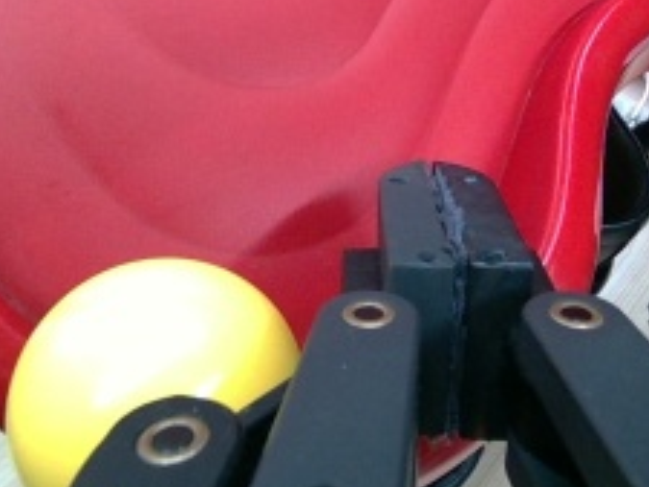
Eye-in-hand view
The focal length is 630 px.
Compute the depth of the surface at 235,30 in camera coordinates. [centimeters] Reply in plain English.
The surface at 235,30 has a depth from the camera of 12.7 centimetres.
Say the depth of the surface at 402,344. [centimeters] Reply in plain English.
The z-distance from the camera to the surface at 402,344 is 6.9 centimetres.
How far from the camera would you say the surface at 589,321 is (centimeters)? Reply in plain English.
The distance between the lens and the surface at 589,321 is 7.2 centimetres.
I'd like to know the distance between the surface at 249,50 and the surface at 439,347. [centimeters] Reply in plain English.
Measured point to point, the surface at 249,50 and the surface at 439,347 are 7.7 centimetres apart.
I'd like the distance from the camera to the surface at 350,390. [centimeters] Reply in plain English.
In camera coordinates, the surface at 350,390 has a depth of 6.3 centimetres.
